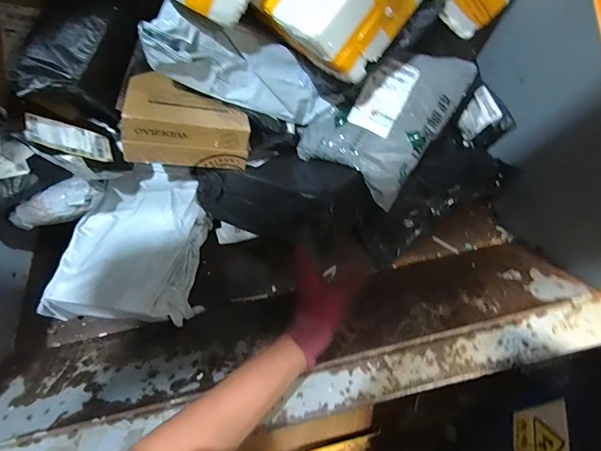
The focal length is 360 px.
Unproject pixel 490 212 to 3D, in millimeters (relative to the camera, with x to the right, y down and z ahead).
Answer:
(418, -30, 785)

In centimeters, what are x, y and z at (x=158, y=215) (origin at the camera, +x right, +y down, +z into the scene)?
(-26.7, -1.8, 67.0)

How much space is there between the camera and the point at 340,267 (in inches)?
27.81

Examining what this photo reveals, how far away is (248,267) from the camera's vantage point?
72.2cm

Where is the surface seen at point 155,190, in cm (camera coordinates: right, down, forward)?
(-28.3, -6.9, 69.3)

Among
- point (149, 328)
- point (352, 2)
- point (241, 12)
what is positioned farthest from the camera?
point (149, 328)

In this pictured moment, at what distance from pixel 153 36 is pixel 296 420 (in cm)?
57.4

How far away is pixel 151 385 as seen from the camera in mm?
532

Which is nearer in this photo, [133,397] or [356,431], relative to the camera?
[133,397]

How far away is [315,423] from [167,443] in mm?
947

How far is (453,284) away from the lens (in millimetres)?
631

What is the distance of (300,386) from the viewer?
0.507m

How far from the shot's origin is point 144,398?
512mm

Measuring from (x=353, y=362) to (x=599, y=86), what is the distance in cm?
56.4

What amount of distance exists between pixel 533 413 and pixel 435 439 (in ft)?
1.764

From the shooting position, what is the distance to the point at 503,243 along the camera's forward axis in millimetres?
730

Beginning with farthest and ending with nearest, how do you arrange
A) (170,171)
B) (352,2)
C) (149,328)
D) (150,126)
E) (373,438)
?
(373,438) → (170,171) → (149,328) → (150,126) → (352,2)

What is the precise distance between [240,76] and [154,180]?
0.266 m

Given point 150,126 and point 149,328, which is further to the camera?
point 149,328

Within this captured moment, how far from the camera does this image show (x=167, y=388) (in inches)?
20.54

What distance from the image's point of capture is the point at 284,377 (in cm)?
41.1

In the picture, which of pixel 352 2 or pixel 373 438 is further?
pixel 373 438

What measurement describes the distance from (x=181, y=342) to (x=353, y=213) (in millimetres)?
392
